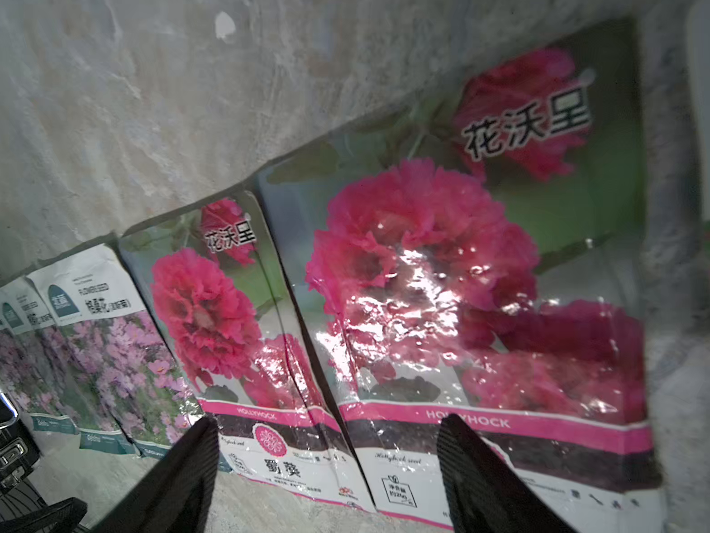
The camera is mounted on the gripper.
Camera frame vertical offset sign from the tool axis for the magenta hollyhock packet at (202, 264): Up
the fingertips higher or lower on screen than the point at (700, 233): Lower
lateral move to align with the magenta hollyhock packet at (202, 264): Left 6 cm
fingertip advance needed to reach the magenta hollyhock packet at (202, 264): 7 cm
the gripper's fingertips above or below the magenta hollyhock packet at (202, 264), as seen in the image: Below
